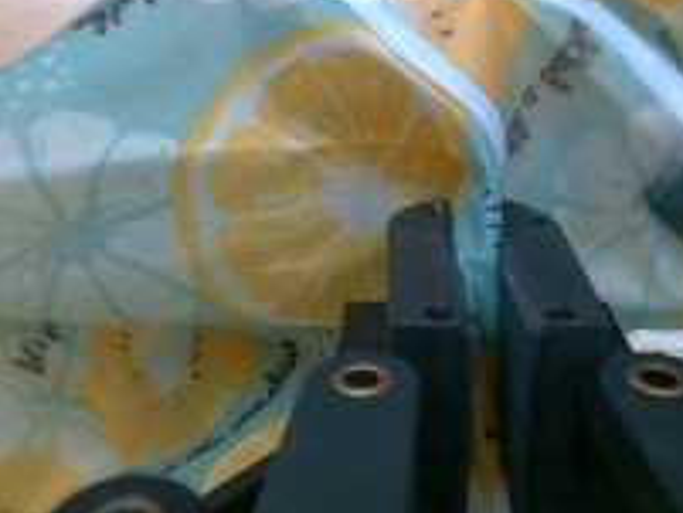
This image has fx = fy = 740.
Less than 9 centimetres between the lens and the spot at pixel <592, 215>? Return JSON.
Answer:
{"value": false}
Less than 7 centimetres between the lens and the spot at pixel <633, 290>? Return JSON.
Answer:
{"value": false}
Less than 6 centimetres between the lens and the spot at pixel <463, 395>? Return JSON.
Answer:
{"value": false}
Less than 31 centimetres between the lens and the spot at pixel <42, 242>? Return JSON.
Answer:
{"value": true}
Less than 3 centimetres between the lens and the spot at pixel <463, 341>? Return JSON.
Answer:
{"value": false}
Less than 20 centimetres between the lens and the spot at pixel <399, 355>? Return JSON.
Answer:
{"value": true}
